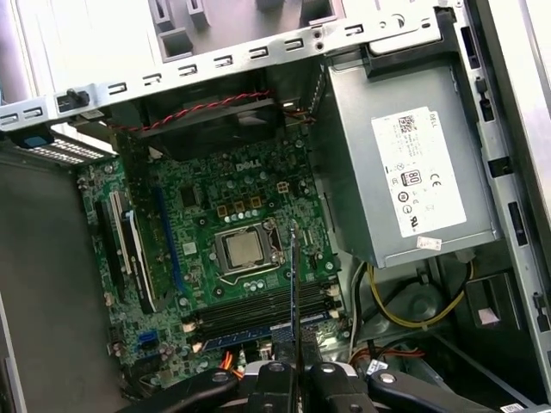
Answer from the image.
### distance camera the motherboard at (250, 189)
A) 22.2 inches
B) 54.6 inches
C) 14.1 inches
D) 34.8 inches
C

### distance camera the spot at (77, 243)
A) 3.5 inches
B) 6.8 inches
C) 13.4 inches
C

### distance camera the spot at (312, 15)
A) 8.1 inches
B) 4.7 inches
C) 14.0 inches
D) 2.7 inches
C

